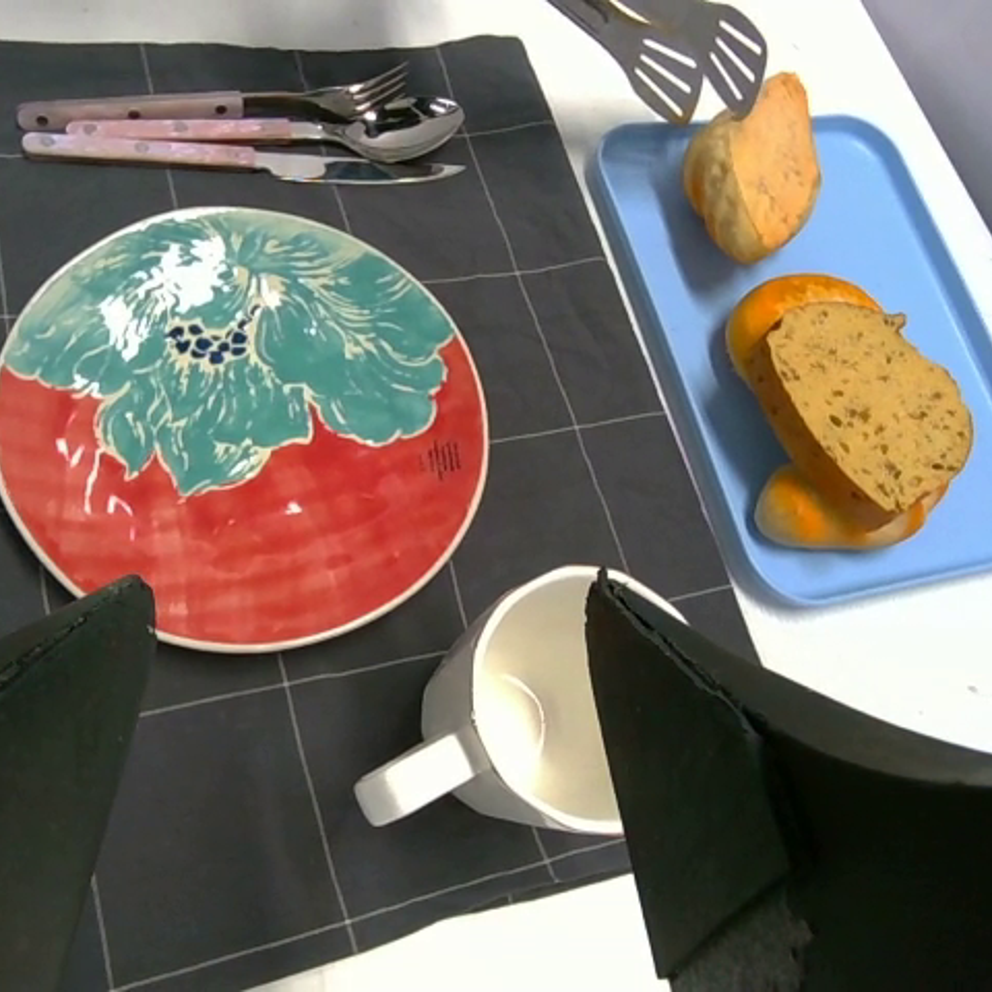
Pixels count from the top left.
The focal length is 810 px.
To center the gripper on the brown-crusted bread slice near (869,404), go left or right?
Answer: Right!
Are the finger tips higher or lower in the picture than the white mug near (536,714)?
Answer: In the picture, the finger tips appear higher than the white mug near (536,714).
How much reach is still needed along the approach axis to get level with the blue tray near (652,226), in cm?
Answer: About 35.2 centimetres, forward only.
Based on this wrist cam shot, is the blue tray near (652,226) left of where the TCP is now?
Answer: No
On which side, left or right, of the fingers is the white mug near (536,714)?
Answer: Should be right.
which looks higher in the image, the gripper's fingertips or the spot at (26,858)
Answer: The gripper's fingertips are higher in the image.
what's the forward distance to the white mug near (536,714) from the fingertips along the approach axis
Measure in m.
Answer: Around 0.070 metres forward.
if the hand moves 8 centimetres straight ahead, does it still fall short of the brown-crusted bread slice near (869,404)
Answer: Yes
